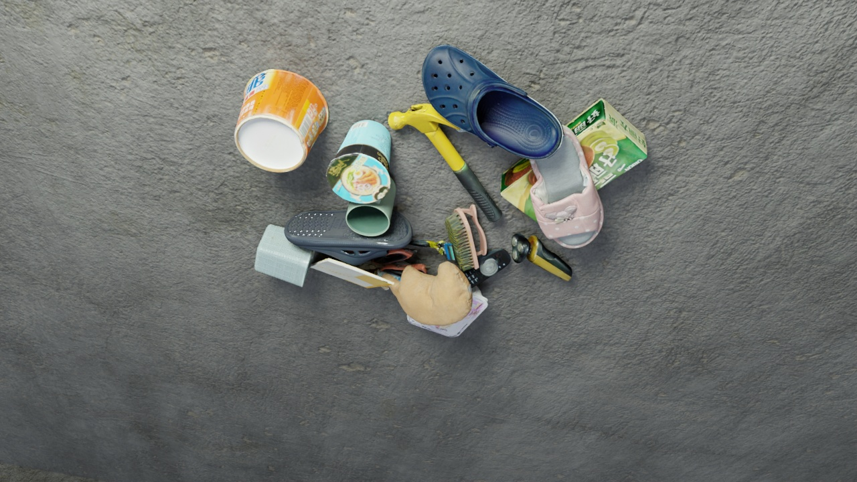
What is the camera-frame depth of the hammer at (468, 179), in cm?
111.1
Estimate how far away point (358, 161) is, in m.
1.016
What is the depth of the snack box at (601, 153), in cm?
107.7
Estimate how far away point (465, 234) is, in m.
1.208
